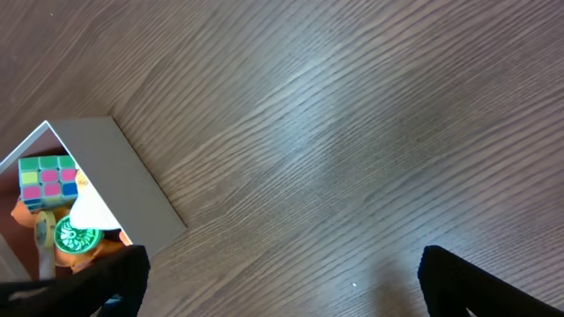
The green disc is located 0.379 m from the end effector's fingertips.
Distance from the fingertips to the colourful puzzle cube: 0.392 m.
